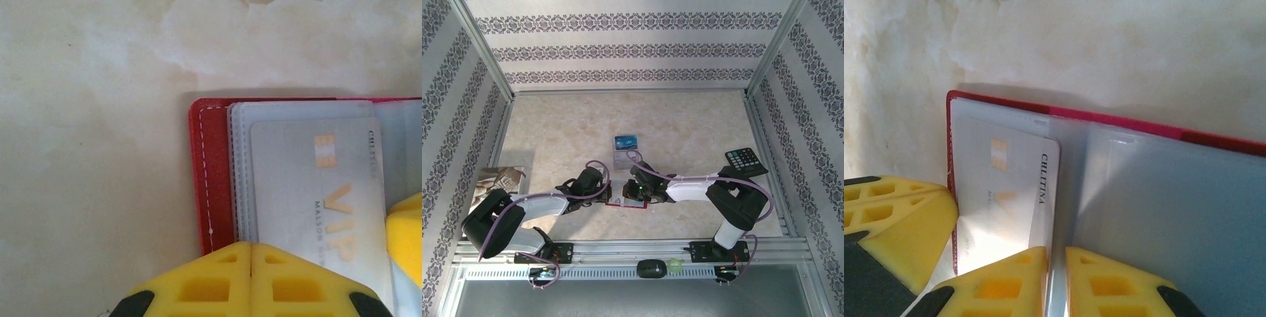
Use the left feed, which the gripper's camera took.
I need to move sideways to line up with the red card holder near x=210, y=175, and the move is 13 mm to the left.
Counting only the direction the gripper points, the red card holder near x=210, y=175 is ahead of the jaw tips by 13 mm.
